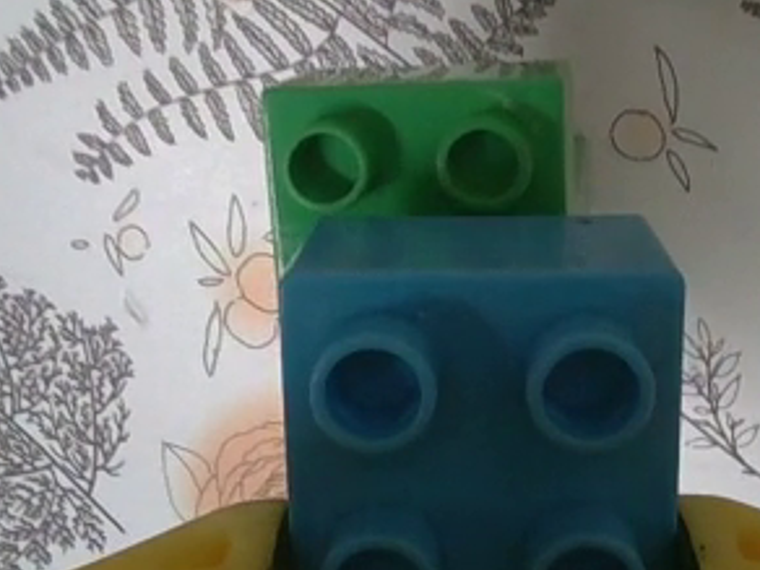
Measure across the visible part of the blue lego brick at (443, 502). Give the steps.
Real size ≈ 3.1 cm
Opposite edges: (290, 502), (675, 502)
Apparent size = 675 - 290 = 385 px
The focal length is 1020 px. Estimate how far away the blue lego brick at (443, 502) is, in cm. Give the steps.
Depth = focal length × real size / apparent size = 1020 × 3.1 / 385 = 8.2 cm
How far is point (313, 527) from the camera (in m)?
0.082
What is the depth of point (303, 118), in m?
0.104
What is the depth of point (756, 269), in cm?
16.0
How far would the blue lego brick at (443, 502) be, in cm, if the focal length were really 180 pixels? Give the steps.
Depth = focal length × real size / apparent size = 180 × 3.1 / 385 = 1.4 cm
